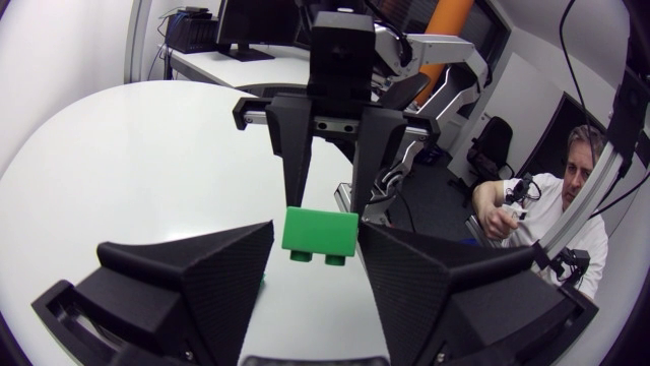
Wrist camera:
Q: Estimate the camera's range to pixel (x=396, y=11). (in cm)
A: 203.8
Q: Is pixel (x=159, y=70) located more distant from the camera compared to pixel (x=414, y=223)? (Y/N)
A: N.
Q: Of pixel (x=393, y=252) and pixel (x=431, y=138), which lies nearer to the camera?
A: pixel (x=393, y=252)
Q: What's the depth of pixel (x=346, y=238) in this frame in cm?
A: 9.4
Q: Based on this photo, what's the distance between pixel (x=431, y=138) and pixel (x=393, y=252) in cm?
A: 12.2
